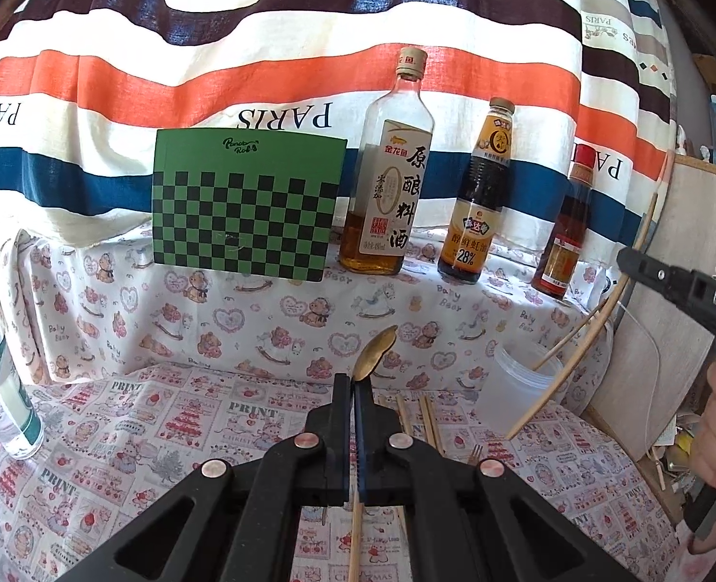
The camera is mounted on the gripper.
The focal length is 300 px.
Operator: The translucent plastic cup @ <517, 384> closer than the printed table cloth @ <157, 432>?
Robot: No
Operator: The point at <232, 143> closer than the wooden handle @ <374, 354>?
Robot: No
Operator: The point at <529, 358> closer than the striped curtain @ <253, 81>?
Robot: No
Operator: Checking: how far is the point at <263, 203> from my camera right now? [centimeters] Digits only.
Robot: 23.4
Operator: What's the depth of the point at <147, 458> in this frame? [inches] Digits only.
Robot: 7.3
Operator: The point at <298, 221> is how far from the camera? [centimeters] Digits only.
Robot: 24.5
